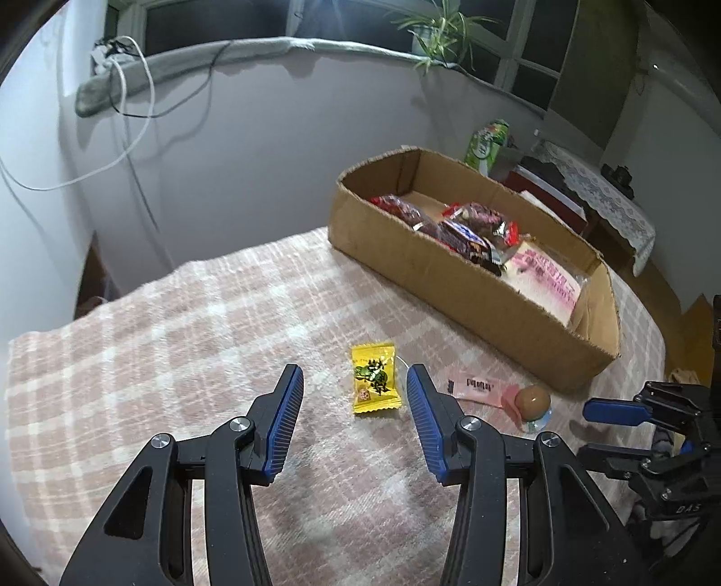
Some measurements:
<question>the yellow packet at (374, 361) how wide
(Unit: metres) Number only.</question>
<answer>0.024</answer>
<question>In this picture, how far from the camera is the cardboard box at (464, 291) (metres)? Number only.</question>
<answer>0.175</answer>
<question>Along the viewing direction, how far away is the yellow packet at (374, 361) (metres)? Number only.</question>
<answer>0.167</answer>
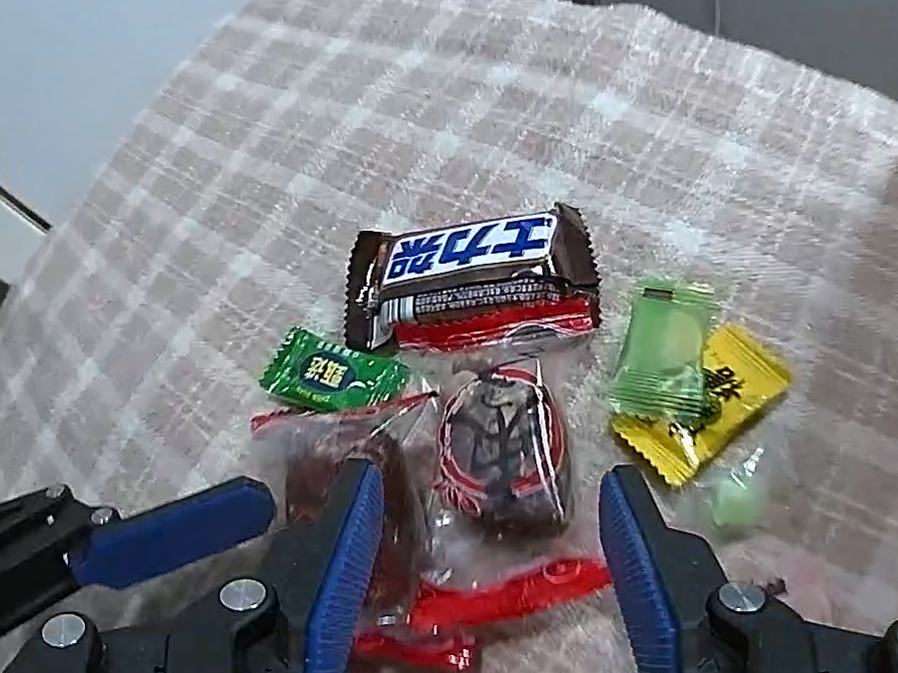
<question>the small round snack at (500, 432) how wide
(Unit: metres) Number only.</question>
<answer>0.031</answer>
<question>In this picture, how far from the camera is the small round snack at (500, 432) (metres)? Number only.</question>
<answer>0.143</answer>
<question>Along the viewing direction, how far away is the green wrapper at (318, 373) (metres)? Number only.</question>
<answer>0.189</answer>
